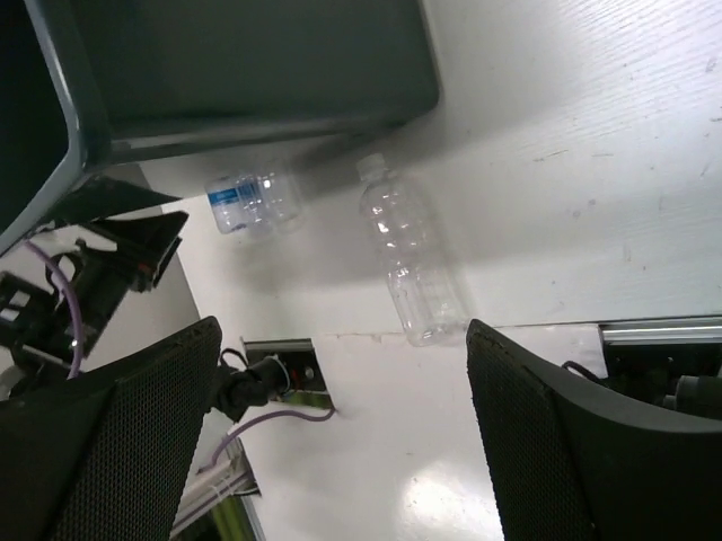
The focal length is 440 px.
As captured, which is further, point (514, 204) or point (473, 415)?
point (473, 415)

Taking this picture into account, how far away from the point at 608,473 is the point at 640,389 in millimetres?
395

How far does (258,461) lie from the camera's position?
3.059ft

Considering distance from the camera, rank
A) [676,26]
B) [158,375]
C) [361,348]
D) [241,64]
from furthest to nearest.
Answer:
[361,348]
[676,26]
[241,64]
[158,375]

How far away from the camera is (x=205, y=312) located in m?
0.893

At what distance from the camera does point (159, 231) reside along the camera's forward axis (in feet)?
1.773

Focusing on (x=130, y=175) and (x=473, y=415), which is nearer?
(x=130, y=175)

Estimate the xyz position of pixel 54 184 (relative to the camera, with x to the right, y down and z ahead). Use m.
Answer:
(-0.143, -0.044, 0.204)

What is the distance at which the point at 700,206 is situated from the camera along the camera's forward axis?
32.7cm

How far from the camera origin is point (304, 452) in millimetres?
799

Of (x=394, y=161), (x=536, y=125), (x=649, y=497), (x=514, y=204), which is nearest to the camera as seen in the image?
(x=649, y=497)

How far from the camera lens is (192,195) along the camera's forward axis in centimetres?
49.2

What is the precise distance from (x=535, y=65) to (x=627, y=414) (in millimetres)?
376

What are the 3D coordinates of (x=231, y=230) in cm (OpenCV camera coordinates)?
(-19.4, -7.0, 66.1)

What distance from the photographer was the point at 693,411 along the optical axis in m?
0.253

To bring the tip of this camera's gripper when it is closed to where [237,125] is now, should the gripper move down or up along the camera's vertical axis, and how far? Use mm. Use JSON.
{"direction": "up", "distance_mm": 104}

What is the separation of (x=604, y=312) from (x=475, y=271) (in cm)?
12.7

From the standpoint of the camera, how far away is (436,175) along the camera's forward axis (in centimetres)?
46.3

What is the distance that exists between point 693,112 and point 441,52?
0.709 ft

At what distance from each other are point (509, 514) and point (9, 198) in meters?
0.474

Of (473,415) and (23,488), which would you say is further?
(473,415)

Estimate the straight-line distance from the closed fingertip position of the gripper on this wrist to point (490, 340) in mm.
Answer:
50

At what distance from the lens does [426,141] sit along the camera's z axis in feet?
1.504

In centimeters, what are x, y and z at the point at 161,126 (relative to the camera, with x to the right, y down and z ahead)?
(-9.7, -7.3, 21.4)

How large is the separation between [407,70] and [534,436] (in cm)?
36.4

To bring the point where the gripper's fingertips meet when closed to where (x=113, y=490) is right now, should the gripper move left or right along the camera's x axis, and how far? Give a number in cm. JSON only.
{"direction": "left", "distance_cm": 4.2}

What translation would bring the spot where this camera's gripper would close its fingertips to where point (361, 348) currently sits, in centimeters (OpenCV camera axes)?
(0.7, 8.2, 46.4)
